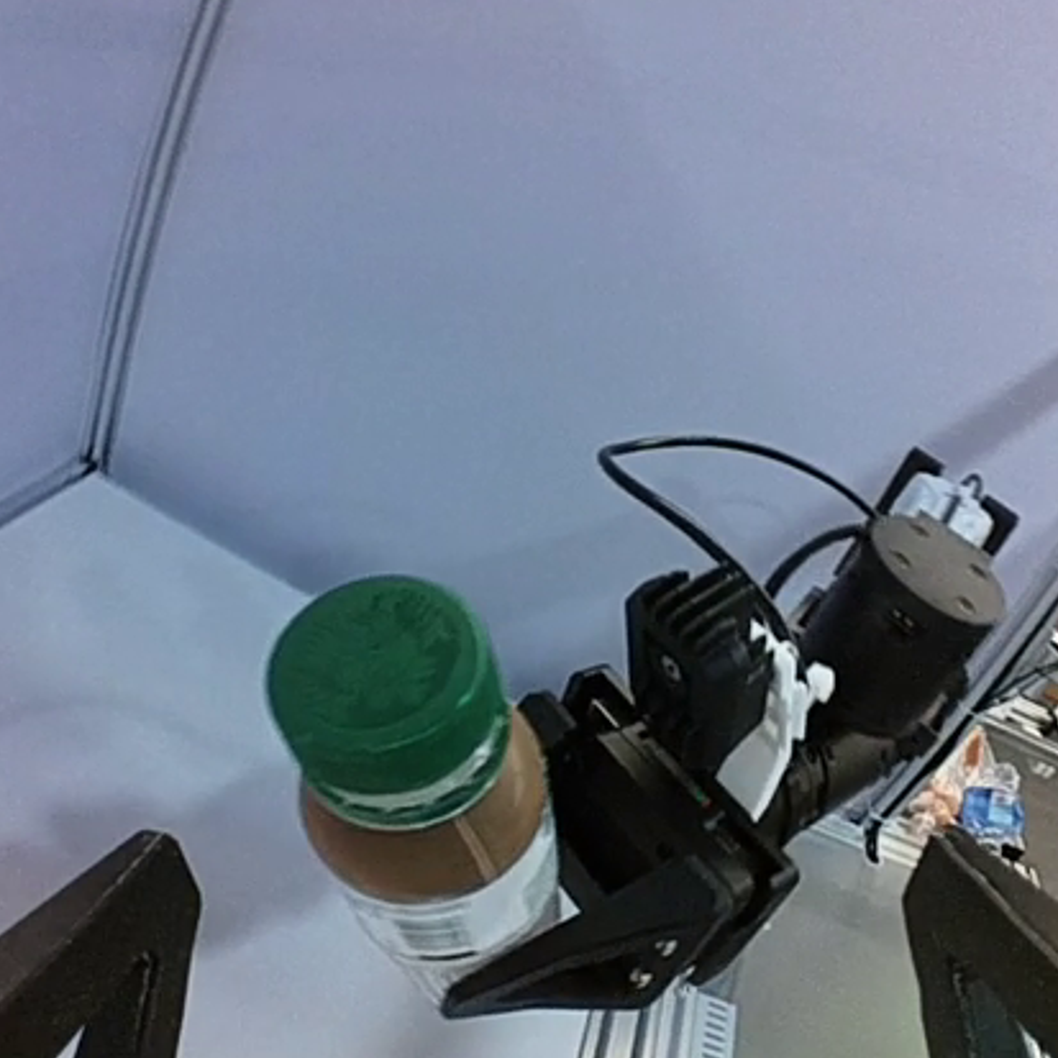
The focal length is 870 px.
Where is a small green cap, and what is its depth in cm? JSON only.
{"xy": [385, 687], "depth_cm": 13.6}
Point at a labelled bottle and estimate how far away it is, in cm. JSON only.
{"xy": [426, 805], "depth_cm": 13.8}
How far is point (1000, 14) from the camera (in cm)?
63.7
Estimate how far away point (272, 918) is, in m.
0.556
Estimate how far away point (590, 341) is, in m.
0.815
